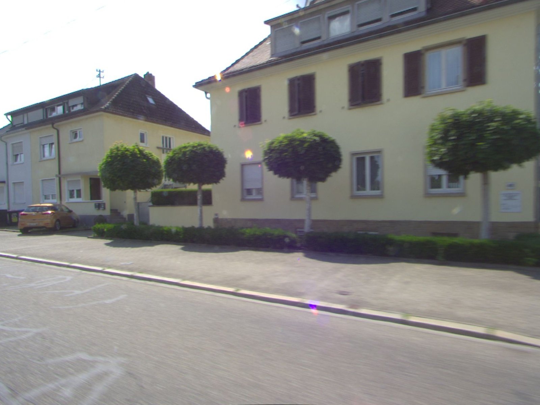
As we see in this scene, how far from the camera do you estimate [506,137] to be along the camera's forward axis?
269 inches

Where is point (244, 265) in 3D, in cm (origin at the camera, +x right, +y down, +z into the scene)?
(-61, 145, 791)

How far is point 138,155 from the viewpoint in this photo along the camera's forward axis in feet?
46.6

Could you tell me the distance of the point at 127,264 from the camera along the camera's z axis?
8.45 m

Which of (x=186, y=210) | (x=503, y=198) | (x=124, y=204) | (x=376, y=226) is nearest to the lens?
(x=503, y=198)

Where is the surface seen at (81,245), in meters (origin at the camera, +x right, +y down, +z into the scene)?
(-6.89, 1.53, 12.23)

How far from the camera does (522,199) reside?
9.39 m

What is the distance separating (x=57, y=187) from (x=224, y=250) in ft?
59.8

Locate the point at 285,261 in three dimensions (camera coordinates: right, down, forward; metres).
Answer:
(0.40, 1.43, 8.28)

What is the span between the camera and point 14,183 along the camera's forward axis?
26.3 meters

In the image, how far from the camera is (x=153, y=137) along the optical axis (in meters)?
23.1

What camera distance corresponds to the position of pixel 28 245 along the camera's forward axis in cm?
1318

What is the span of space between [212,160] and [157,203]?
7009 millimetres

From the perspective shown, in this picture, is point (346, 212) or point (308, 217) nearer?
point (308, 217)

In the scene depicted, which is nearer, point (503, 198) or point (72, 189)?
point (503, 198)

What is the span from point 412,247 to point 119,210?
19.2 m

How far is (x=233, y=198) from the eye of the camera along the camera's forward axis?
1501cm

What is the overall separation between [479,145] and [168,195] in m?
14.2

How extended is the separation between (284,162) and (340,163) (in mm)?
1828

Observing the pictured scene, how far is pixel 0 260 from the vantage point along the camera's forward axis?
9852mm

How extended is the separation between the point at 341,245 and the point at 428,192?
13.7ft

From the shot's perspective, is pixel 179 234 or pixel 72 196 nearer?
pixel 179 234

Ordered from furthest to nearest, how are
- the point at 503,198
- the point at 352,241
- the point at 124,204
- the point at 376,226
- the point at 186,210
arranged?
the point at 124,204 → the point at 186,210 → the point at 376,226 → the point at 503,198 → the point at 352,241
